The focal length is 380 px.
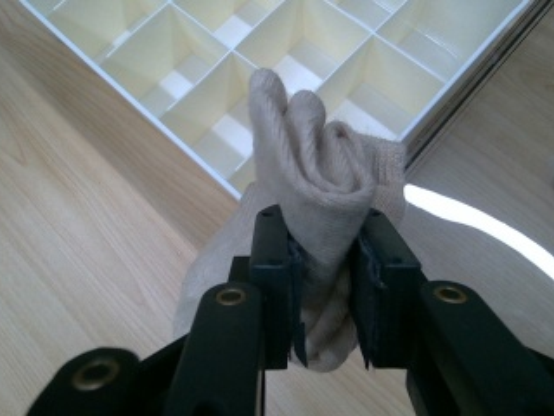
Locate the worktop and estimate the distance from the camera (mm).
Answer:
(32, 226), 265 mm

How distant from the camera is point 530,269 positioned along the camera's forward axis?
227 mm

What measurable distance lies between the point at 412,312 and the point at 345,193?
2.7 centimetres

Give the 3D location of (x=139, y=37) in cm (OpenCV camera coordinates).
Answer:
(-8.8, -10.9, 24.2)

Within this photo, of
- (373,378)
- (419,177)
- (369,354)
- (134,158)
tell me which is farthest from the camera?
(134,158)

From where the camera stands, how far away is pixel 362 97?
26.3cm

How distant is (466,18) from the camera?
0.247m

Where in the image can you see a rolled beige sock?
[321, 186]

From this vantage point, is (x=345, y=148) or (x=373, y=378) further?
(x=373, y=378)

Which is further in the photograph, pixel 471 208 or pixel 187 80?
pixel 187 80

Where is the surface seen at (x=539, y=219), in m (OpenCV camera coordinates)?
(0.167, 0.007, 0.234)

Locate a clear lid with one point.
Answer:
[516, 182]

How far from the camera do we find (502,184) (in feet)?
0.793

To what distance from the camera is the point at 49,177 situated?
274 millimetres

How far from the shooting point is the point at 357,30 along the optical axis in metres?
0.233

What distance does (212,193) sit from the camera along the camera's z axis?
0.259m

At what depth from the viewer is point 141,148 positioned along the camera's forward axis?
0.273m

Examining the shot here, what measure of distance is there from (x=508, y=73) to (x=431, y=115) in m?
0.119

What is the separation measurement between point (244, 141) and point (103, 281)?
133 millimetres
